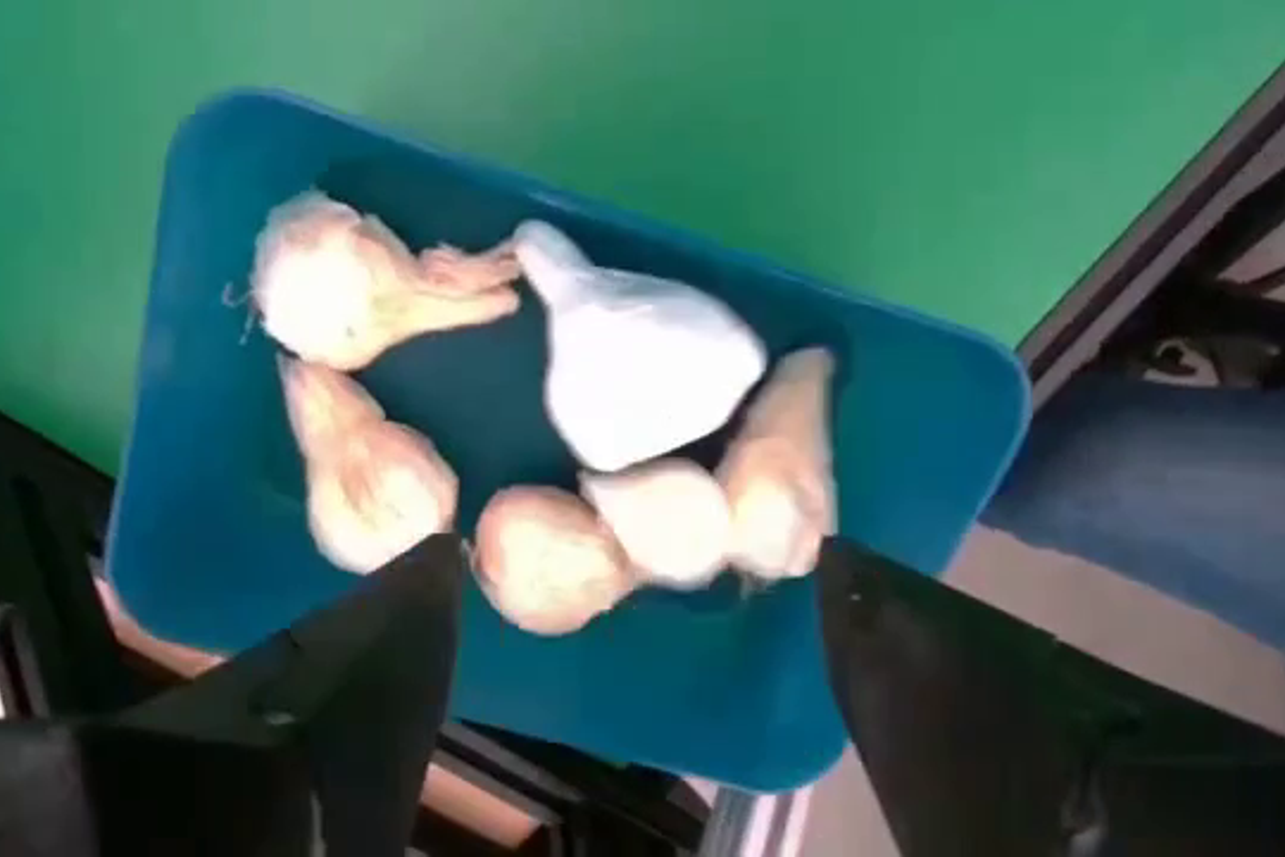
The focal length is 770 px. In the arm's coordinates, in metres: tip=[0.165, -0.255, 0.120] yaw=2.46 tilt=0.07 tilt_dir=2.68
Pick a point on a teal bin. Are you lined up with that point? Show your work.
Teal bin: pixel (684, 689)
Going straight down, the gripper lands at: (561, 400)
Error right in the picture ≈ 0.038 m
Error up in the picture ≈ -0.096 m
Picture right, in the arm's axes = (cos(yaw), sin(yaw)) = (cos(2.46), sin(2.46)) = (-0.777, 0.630)
Picture up, in the arm's axes = (-sin(yaw), cos(yaw)) = (-0.630, -0.777)
Move = error right × picture right + error up × picture up = 0.038 × (-0.777, 0.630) + (-0.096) × (-0.630, -0.777) = (0.031, 0.099) m
New position = tip + move = (0.165, -0.255) + (0.031, 0.099) = (0.196, -0.156) m
Distance to move = √(0.031² + 0.099²) = 0.104 m
Lined up (within 0.02 m)? 0.104 ≥ 0.02, so no
